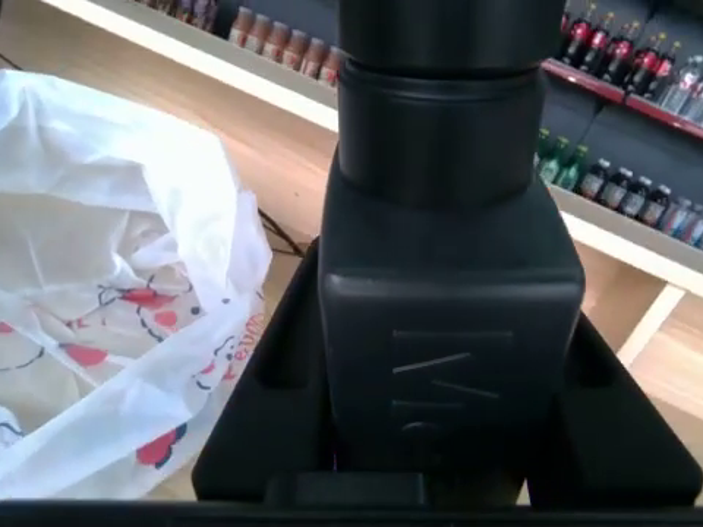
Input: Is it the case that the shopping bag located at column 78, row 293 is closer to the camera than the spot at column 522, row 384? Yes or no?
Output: No
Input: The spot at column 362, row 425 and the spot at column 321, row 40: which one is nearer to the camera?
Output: The spot at column 362, row 425
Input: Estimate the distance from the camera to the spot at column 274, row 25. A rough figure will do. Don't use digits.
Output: One hundred sixty-three centimetres
